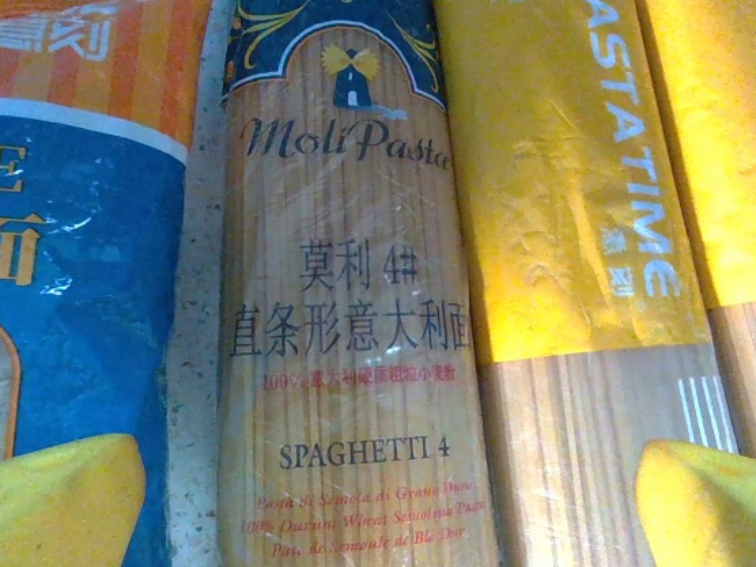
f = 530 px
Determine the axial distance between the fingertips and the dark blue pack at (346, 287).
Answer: About 6.1 centimeters, forward only.
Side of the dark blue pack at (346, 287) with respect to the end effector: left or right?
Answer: Left!
